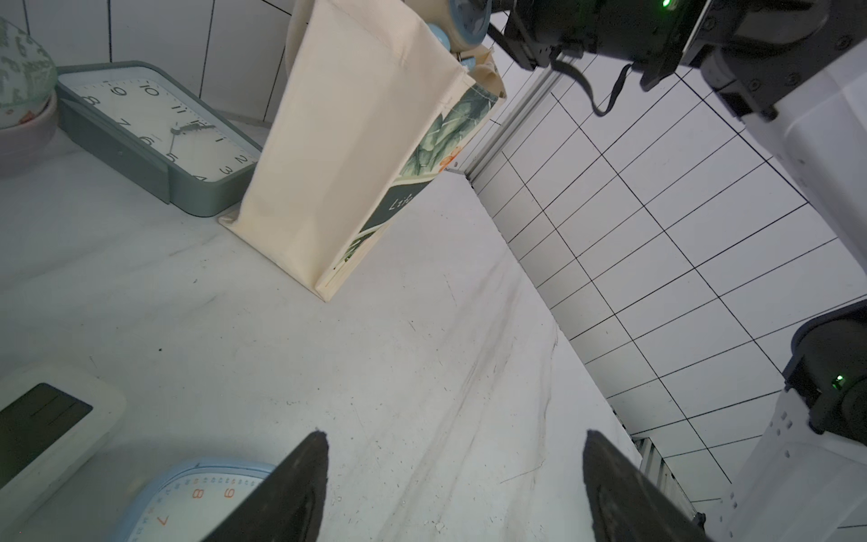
[INFO] required TCP move to reach the square clock seen at (131, 114): Left: 29.0 cm, then up: 8.3 cm, then forward: 24.6 cm.
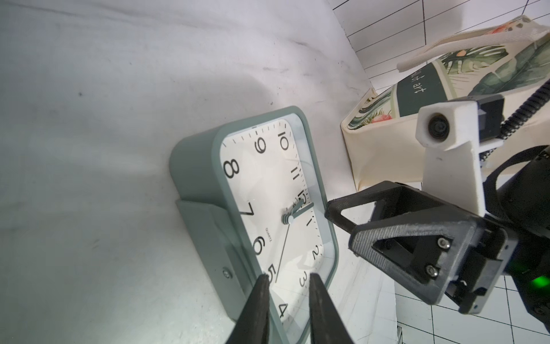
[INFO] required TCP move to reach the canvas bag seen at (497, 59): Right: 29.6 cm, then up: 10.0 cm, then forward: 24.3 cm.
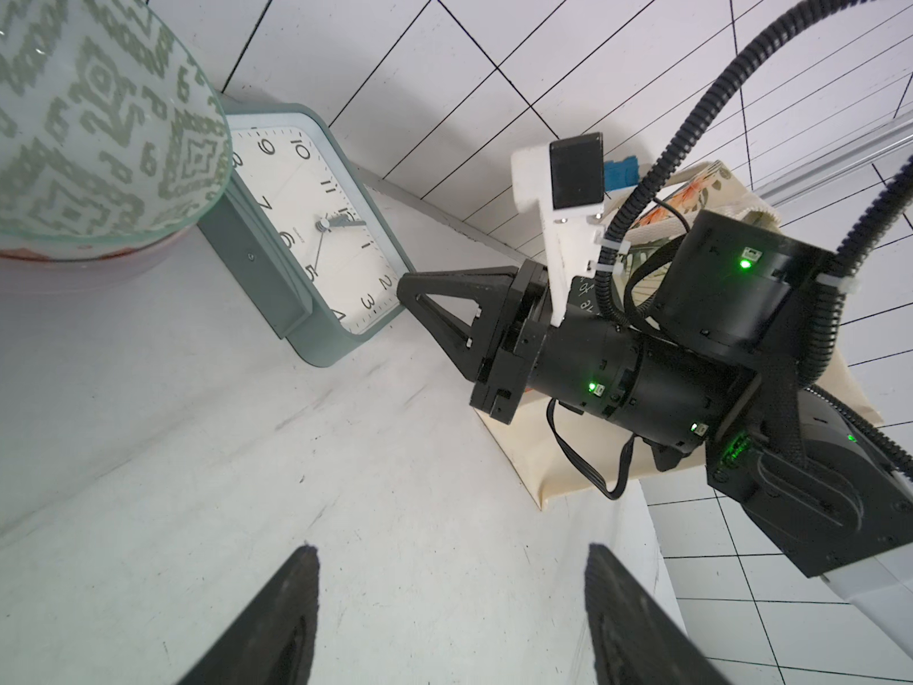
[INFO] required TCP move to reach the patterned bowl seen at (53, 138): Left: 15.1 cm, then up: 8.7 cm, then forward: 10.4 cm.
